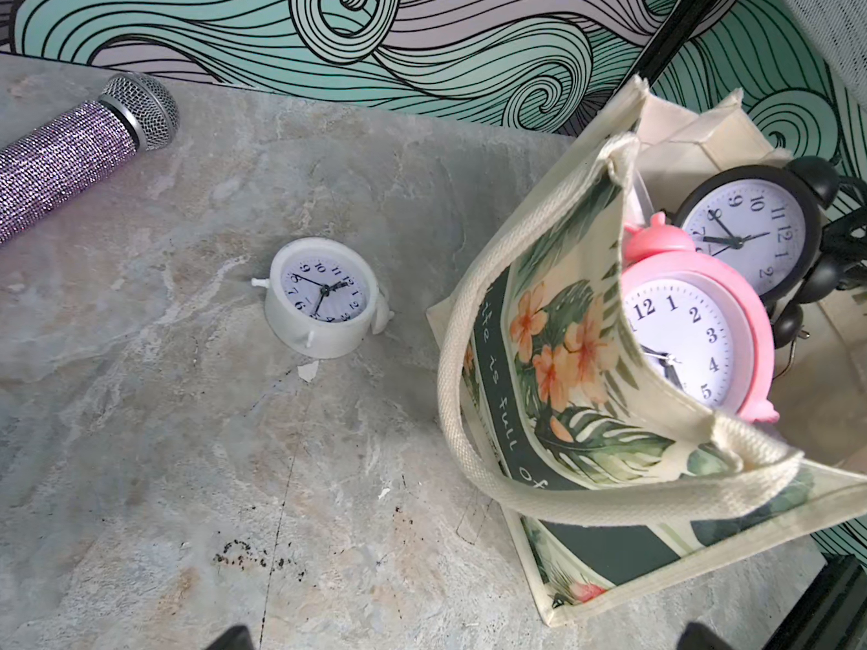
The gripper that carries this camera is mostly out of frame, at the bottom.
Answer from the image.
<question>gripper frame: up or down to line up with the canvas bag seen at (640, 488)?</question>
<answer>down</answer>
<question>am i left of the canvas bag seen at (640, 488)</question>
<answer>Yes.</answer>
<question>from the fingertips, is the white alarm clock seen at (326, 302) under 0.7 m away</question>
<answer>Yes.</answer>
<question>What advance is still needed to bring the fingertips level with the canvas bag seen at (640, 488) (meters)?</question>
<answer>0.096</answer>
